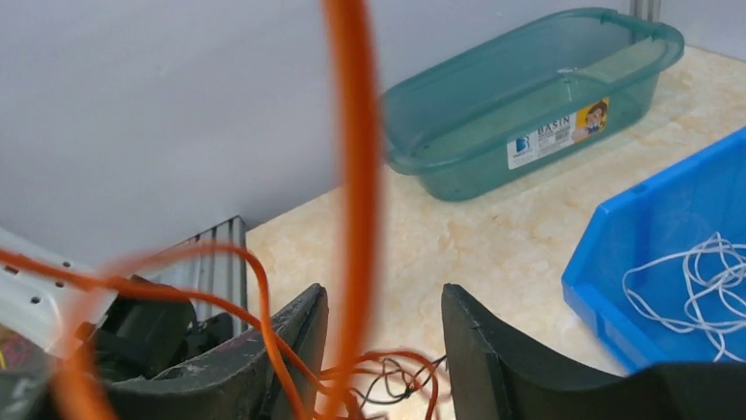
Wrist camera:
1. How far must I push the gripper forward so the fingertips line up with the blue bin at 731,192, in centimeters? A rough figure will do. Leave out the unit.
15
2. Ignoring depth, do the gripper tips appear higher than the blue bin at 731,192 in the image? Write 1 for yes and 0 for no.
0
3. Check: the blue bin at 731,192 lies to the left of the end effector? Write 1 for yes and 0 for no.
0
